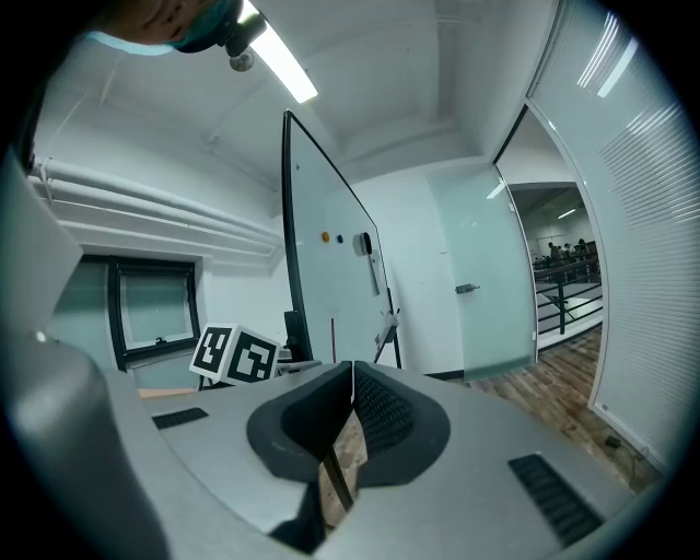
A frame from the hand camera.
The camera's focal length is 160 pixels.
Looking through the camera, point [415, 271] is about 169 cm away.
Measured from the camera, point [498, 233] is 136 cm away.
Measured point to point, point [415, 271] and point [444, 249] are 39 cm apart.
